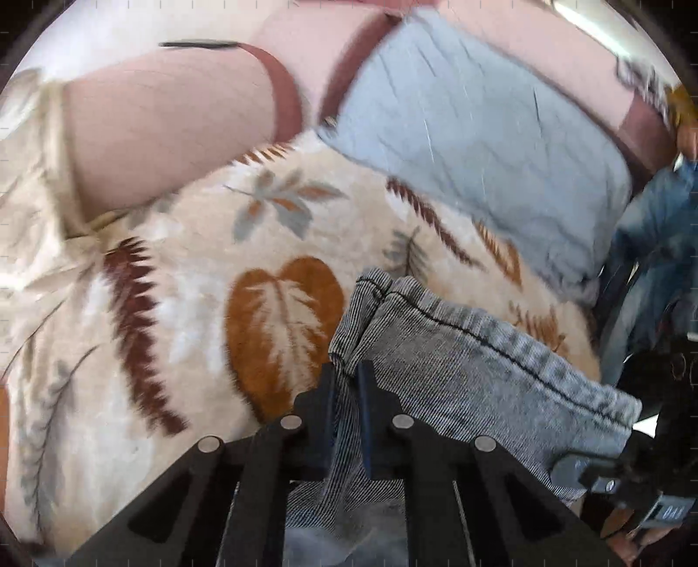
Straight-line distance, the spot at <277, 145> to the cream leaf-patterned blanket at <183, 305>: 34 cm.
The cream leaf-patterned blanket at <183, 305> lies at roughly 19 cm from the camera.
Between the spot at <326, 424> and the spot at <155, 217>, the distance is 30 cm.
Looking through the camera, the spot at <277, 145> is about 39 cm away.
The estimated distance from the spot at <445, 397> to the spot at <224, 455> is 13 cm.
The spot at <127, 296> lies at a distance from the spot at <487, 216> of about 51 cm.
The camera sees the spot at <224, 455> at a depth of 6 cm.
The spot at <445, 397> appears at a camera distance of 15 cm.
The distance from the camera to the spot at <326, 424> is 8 cm.
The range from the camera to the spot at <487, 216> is 40 cm.
